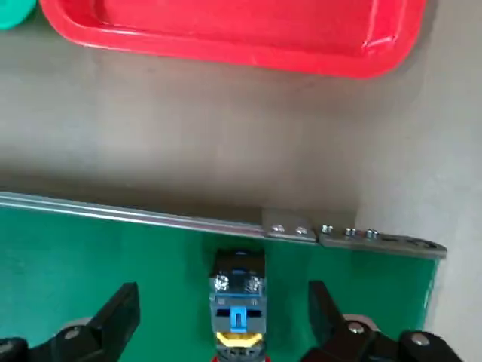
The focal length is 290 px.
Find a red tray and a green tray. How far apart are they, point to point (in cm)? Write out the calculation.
Red tray: pixel (340, 38), depth ≈ 22.2 cm
Green tray: pixel (64, 262), depth ≈ 19.2 cm
Offset across the image ≈ 25.3 cm
Depth offset = 22.2 - 19.2 = 3.0 cm
Total distance = sqrt(offset across the image^2 + depth offset^2) = sqrt(25.3^2 + 3.0^2) = 25.5 cm
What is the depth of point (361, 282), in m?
0.18
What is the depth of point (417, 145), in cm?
23.5
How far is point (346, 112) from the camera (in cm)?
23.3
